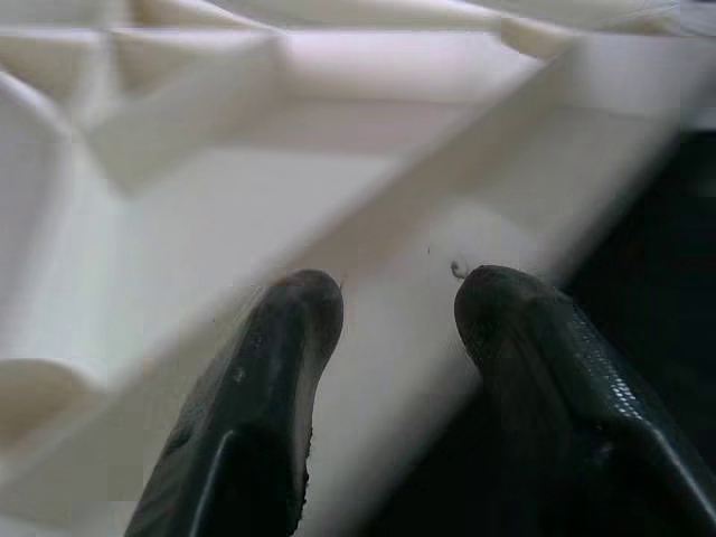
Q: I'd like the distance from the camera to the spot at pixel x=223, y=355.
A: Approximately 6.8 cm.
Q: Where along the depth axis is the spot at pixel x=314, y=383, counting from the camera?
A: Approximately 7.9 cm.
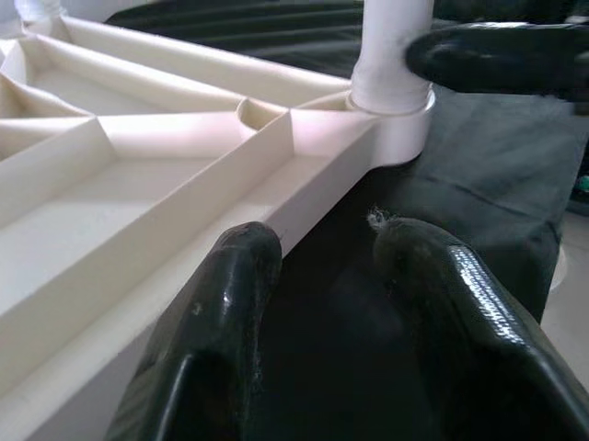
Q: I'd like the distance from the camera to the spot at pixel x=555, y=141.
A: Approximately 26.3 cm.
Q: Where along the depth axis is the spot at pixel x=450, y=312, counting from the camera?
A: Approximately 6.3 cm.
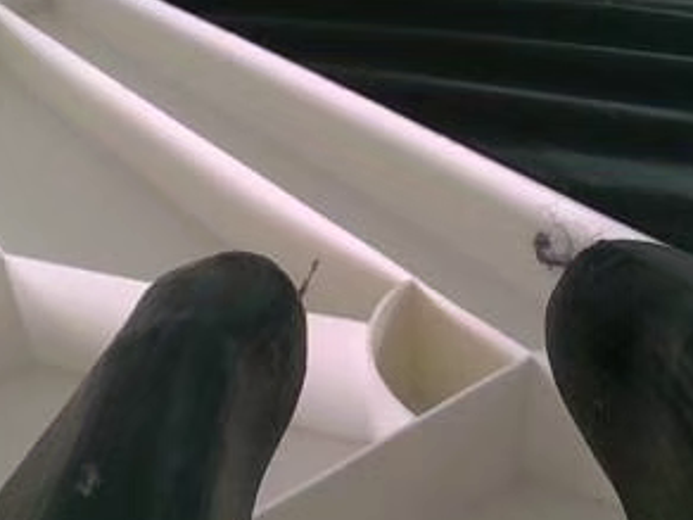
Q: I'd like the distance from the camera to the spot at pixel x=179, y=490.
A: Approximately 6.2 cm.
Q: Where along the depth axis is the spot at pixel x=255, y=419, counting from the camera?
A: Approximately 7.8 cm.
